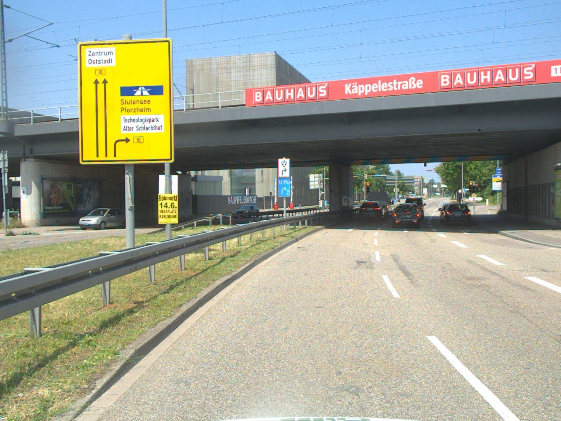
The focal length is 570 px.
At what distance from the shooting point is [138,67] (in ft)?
48.0

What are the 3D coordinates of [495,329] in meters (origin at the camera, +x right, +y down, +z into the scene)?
(2.86, 1.51, 7.46)

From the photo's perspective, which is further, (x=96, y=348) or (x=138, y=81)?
(x=138, y=81)

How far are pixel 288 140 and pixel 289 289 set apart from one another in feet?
79.4

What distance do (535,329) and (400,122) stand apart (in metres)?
25.0

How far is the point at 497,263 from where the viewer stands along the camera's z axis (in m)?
15.9

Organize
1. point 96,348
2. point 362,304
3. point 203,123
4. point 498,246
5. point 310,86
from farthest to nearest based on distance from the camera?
point 203,123 > point 310,86 > point 498,246 > point 362,304 > point 96,348

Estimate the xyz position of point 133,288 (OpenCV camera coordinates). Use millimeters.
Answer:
(-2412, 1225, 9345)

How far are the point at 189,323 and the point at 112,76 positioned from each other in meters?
9.08

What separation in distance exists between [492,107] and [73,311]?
26815 millimetres

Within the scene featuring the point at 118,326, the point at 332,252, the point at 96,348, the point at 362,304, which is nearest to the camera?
the point at 96,348

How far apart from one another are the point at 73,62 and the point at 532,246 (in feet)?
57.5

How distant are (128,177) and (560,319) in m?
49.4

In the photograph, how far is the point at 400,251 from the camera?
19170 mm

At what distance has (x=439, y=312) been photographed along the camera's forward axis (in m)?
8.63

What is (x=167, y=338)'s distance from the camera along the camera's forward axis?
656 cm

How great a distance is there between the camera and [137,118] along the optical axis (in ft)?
48.1

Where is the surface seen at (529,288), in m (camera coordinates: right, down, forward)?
(5.04, 1.50, 11.32)

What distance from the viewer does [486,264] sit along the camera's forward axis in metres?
15.4

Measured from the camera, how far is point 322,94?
1221 inches

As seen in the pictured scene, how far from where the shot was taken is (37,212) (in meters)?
41.6

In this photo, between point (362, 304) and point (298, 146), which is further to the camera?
point (298, 146)

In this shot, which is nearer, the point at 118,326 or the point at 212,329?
the point at 118,326
